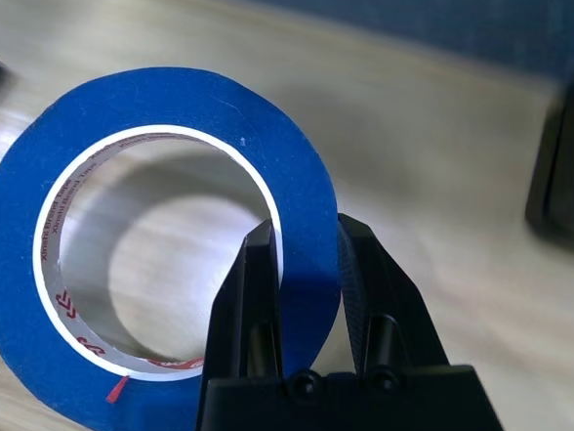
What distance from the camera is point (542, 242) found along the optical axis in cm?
20.4

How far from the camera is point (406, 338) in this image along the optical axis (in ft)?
0.268

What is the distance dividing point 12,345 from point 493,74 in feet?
0.894

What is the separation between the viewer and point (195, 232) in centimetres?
19.6

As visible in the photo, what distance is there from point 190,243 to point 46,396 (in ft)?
0.292

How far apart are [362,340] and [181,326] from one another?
0.122 m

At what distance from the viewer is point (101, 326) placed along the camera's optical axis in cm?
18.4

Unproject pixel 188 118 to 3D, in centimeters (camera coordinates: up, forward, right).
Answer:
(3.3, 12.8, -3.3)

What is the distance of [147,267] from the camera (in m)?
0.191

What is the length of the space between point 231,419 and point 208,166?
15.8 centimetres

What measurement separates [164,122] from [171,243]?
0.270 ft

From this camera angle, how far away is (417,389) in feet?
0.217

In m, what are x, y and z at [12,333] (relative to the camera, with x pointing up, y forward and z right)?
(-0.038, 0.122, -0.088)

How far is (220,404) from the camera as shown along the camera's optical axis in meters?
0.063

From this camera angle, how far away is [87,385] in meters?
0.123

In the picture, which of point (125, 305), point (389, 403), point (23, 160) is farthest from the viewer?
point (125, 305)

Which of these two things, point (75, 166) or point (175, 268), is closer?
point (75, 166)

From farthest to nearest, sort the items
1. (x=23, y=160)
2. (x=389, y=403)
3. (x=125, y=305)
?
1. (x=125, y=305)
2. (x=23, y=160)
3. (x=389, y=403)

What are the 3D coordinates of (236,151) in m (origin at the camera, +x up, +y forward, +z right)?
(0.021, 0.129, -0.017)

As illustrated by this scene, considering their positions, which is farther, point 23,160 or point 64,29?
point 64,29

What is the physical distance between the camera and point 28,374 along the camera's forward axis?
122 mm

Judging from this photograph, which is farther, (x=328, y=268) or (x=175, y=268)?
(x=175, y=268)

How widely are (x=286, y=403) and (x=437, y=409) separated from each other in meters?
0.025
